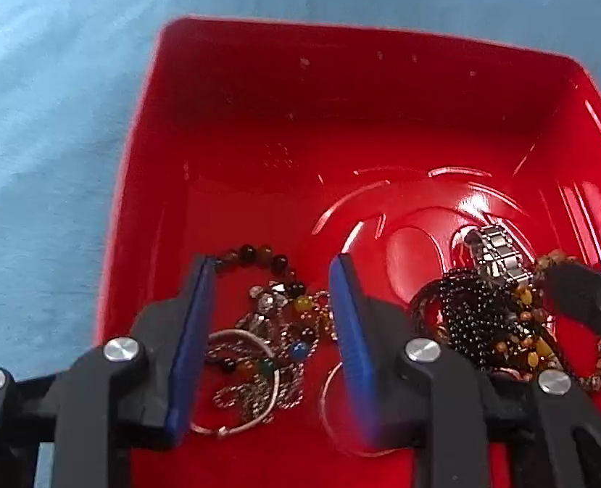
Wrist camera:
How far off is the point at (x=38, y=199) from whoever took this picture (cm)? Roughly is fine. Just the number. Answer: 21
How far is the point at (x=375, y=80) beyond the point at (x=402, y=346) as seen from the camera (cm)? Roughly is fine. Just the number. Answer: 15
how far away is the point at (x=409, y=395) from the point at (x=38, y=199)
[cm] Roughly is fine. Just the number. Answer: 21
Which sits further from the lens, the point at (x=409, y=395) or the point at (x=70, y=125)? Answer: point at (x=70, y=125)
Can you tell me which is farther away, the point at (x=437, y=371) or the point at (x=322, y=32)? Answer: point at (x=322, y=32)
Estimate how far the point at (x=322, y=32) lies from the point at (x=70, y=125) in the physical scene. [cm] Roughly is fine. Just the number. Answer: 16
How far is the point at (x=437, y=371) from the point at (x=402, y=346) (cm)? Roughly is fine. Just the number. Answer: 1
